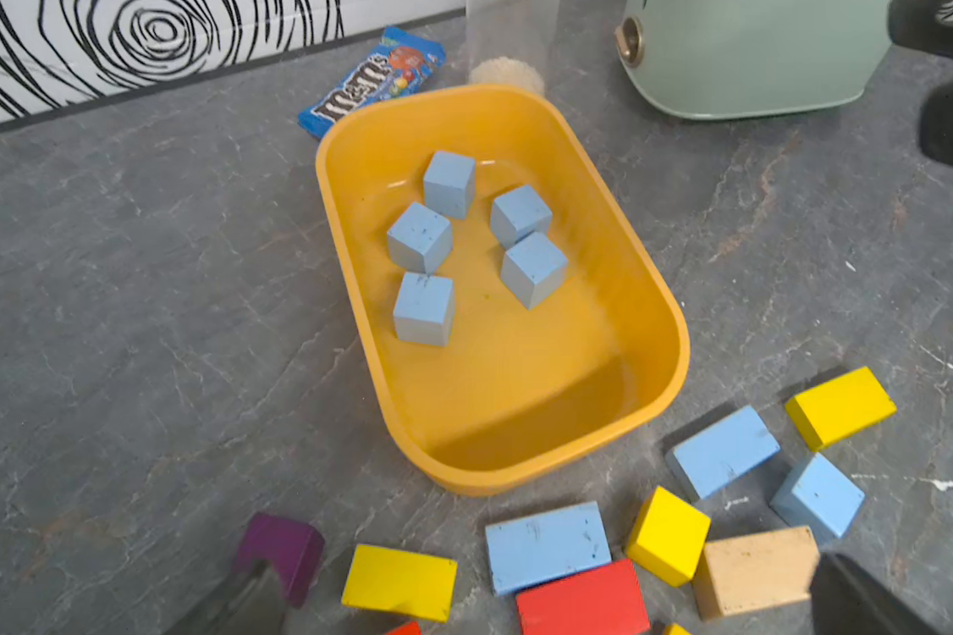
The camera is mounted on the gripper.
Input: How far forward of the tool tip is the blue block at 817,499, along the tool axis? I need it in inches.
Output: 5.9 in
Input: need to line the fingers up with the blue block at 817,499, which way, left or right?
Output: right
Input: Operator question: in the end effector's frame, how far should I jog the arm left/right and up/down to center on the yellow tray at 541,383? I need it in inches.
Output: left by 0.1 in, down by 5.5 in
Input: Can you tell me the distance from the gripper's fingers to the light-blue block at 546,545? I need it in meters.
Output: 0.211 m
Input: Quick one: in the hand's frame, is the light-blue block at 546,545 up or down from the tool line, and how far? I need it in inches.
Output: down by 6.6 in
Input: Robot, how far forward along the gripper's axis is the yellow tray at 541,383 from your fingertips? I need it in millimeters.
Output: 211 mm
